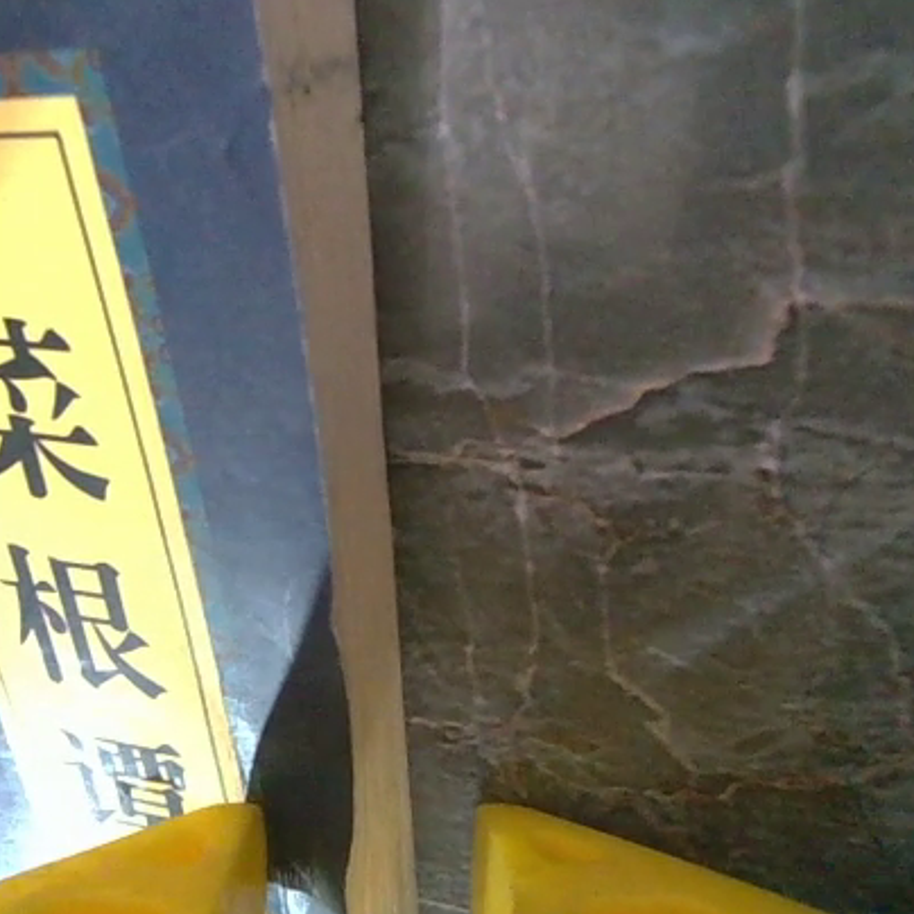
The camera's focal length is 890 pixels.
The in-plane displacement between the gripper axis and the yellow title strip seen at (14, 451) amounts to 3.3 centimeters left and 4.3 centimeters up.
In the pointing direction, the distance still to close between the jaws and the yellow title strip seen at (14, 451) is 0.5 centimeters.
